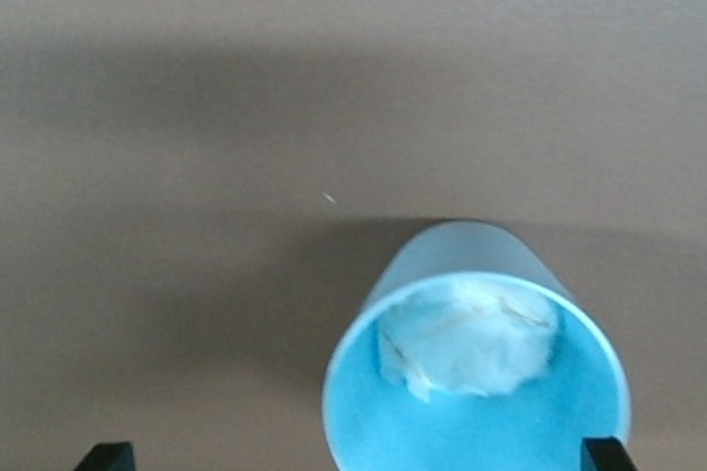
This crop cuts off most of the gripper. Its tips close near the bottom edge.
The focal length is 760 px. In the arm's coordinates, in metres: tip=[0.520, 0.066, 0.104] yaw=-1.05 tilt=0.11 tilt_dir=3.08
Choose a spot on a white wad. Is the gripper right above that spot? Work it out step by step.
White wad: at (467, 339)
Where the gripper would land: (391, 305)
Gap right in the image: about 0.025 m
Gap up in the image: about -0.011 m
Image right, in the arm's axes = (cos(yaw), sin(yaw)) = (cos(-1.05), sin(-1.05)) = (0.498, -0.867)
Image up, in the arm's axes = (-sin(yaw), cos(yaw)) = (0.867, 0.498)
Move = gap right * image right + gap up * image up = 0.025 * (0.498, -0.867) + (-0.011) * (0.867, 0.498) = (0.003, -0.027) m
Goal = tip + move = (0.520, 0.066) + (0.003, -0.027) = (0.523, 0.039) m
Distance to move = sqrt(0.003^2 + (-0.027)^2) = 0.027 m
Lined up (within 0.02 m)? 0.027 >= 0.02, so no
